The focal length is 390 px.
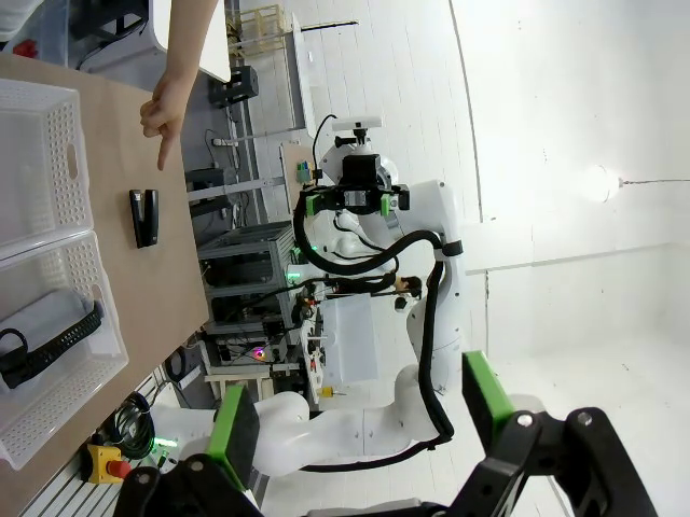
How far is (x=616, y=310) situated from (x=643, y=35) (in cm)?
317.7

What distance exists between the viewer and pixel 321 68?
11.689ft

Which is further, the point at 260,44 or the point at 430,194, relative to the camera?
the point at 260,44

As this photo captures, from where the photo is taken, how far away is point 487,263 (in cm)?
382.3

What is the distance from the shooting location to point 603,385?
3.039m

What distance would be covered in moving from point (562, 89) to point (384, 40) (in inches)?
73.01

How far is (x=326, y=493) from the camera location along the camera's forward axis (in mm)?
2579

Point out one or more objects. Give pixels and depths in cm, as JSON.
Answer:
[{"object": "stapler", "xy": [145, 218], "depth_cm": 70.8}]

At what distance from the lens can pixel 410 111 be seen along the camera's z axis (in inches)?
140.30

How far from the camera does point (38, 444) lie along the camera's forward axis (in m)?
0.312

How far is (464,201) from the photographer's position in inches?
146.16

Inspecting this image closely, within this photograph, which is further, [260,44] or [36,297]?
[260,44]

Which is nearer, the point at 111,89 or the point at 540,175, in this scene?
the point at 111,89

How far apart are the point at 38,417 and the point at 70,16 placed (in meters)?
1.801

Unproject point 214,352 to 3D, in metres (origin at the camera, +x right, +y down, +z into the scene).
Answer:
(-1.014, 0.672, 2.819)

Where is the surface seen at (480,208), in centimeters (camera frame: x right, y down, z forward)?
(131.5, -55.5, 369.7)

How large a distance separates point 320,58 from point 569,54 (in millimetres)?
2565

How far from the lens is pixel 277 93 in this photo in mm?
3594
